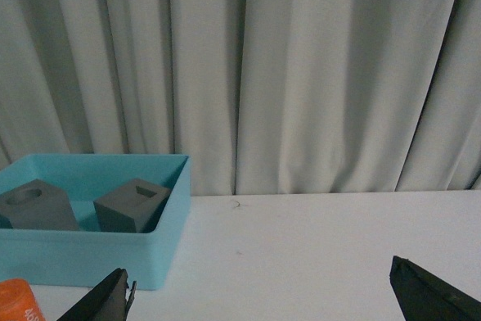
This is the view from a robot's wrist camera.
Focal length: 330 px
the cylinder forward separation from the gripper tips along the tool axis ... 0.147 m
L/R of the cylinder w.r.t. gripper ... left
